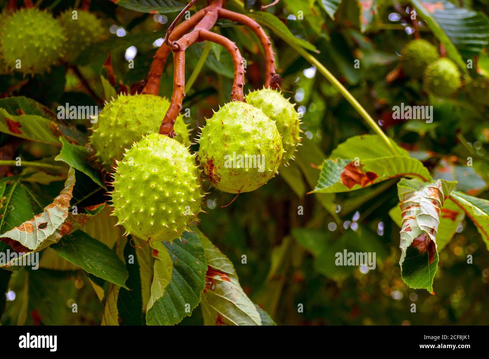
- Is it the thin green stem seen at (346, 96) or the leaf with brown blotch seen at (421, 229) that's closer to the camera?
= leaf with brown blotch
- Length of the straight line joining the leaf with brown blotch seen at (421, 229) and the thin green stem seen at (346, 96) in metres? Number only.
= 0.123
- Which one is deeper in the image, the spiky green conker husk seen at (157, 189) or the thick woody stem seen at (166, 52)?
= thick woody stem
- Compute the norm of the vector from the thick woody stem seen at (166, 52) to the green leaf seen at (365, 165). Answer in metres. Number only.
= 0.145
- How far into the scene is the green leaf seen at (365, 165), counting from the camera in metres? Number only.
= 0.430
